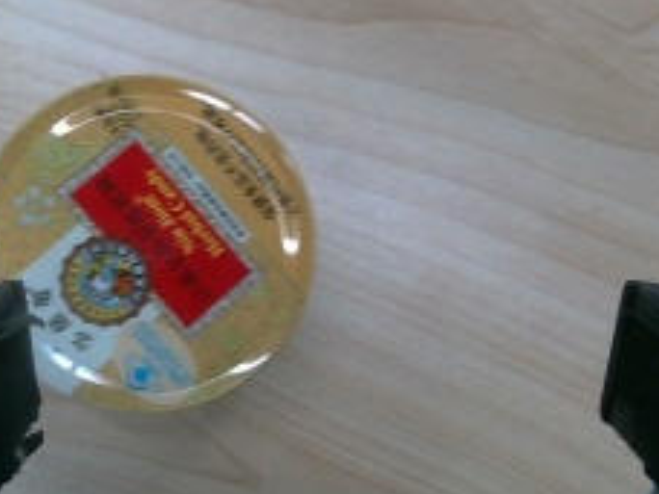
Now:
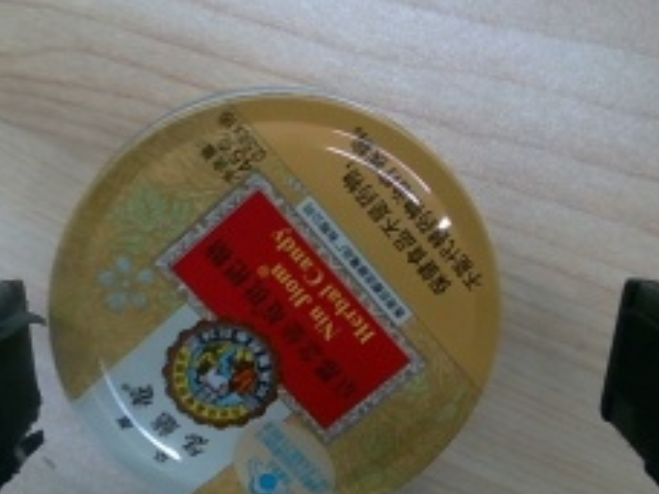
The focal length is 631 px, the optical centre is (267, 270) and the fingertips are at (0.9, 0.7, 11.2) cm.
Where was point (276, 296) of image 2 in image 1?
[148, 219]
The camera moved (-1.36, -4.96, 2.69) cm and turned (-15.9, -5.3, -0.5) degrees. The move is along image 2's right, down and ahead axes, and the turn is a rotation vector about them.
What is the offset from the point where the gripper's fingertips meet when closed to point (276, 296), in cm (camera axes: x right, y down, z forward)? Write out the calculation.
Same point in image 1: (148, 219)
Lens distortion: small
Without the rotation = (148, 219) rotated by (15.9, 5.3, 0.5) degrees = (204, 35)
Shift in y = 35 − 296 = -261 px
Pixels from centre = 35 − 270 = -235 px
Depth = (focal length × move down − pixels from centre × move ahead) / shift = (631 × (-4.96) − (-235) × 2.69) / (-261) = (-3129.76 − (-632.15)) / (-261) = -2497.61 / (-261) = 9.6 cm
Right of the camera = (x − centre x) × depth / focal length = (276 − 267) × 9.6 / 631 = 0.1 cm
Down from the camera = (y − centre y) × depth / focal length = (296 − 270) × 9.6 / 631 = 0.4 cm
From the fingertips = (right, down, depth) − fingertips = (0.1, 0.4, 9.6) − (0.9, 0.7, 11.2) = (-0.8, -0.3, -1.6) cm
Would the fingertips close on that exact spot? yes
